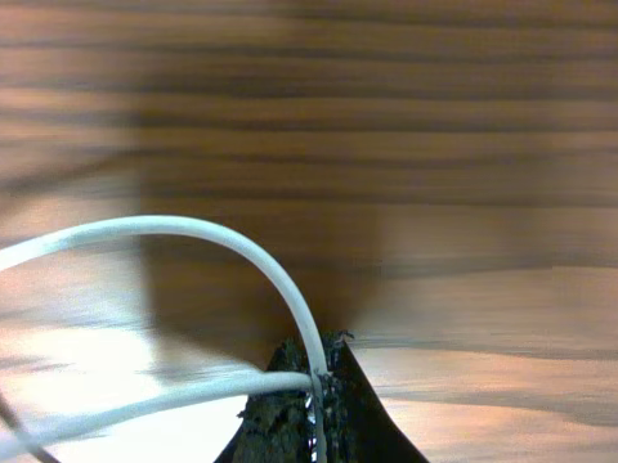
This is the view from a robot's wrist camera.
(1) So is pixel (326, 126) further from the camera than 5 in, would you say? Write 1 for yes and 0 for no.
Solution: 0
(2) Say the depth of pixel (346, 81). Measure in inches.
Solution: 3 in
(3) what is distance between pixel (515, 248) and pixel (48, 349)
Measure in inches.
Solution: 4 in
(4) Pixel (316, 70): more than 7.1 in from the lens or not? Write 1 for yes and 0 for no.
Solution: 0
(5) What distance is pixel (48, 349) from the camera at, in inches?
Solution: 4 in
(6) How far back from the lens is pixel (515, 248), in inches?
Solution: 4 in
